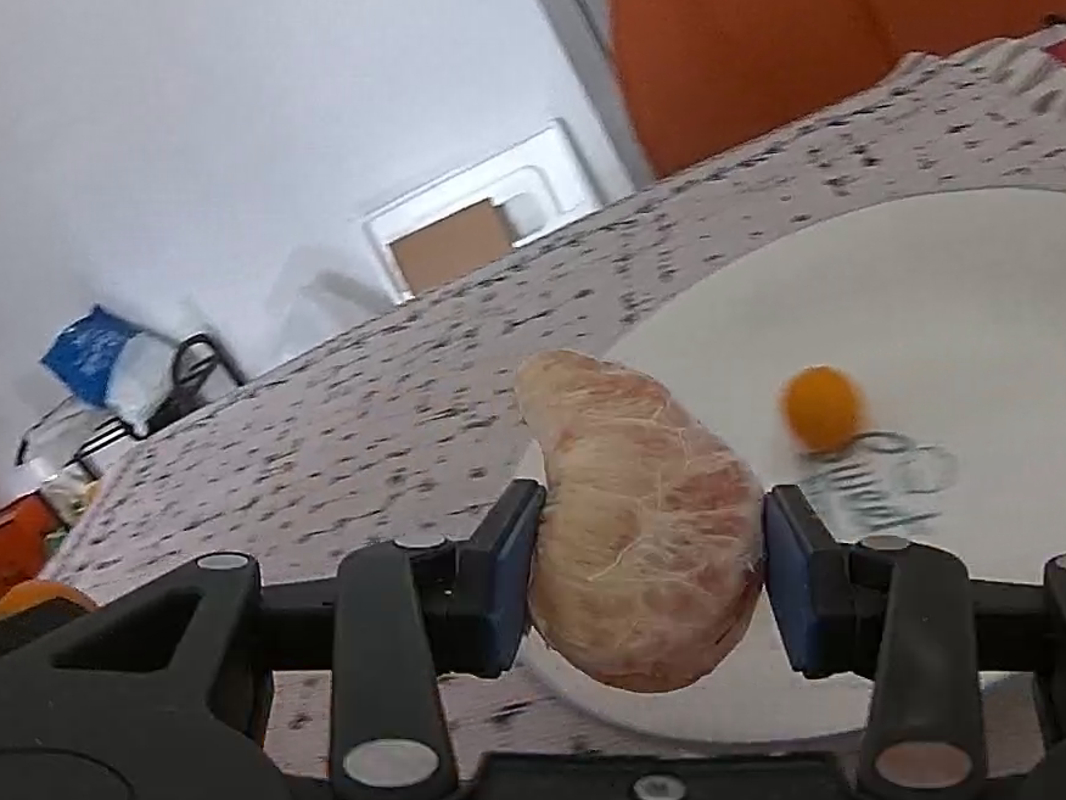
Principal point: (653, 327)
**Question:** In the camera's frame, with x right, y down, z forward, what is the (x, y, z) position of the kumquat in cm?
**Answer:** 4.7, 3.3, 26.2

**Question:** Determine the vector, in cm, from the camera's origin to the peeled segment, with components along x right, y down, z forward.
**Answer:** -0.2, 3.3, 11.6

